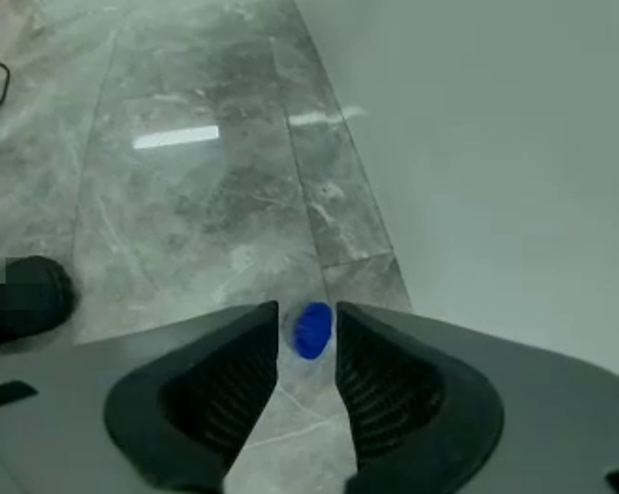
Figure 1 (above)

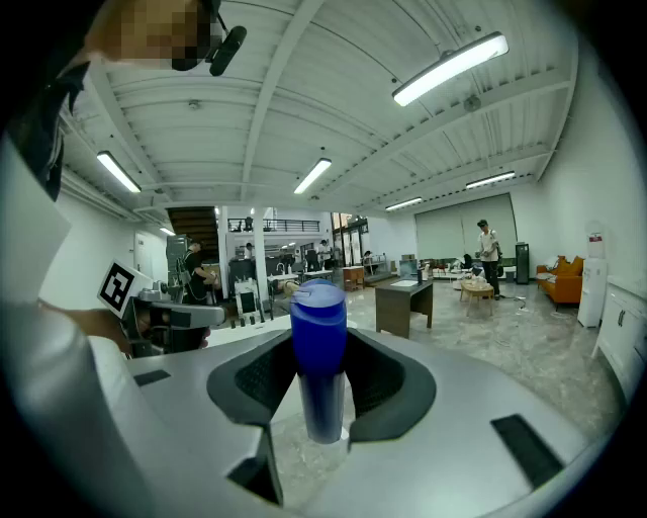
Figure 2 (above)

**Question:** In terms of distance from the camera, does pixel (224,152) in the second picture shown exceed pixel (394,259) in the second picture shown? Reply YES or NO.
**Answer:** NO

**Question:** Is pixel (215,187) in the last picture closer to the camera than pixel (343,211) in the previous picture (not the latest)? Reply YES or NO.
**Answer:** NO

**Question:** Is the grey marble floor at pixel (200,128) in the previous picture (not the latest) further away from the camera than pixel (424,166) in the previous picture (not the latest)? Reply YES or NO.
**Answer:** YES

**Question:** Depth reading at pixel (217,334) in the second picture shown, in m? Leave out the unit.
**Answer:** 1.154

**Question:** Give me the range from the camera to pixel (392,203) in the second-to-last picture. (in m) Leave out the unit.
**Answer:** 0.442

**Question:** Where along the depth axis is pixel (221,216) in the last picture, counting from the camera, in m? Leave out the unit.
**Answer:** 3.358

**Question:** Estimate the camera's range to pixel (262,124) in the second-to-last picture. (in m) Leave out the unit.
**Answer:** 0.508

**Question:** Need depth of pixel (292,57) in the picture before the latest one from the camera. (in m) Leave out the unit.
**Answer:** 0.566

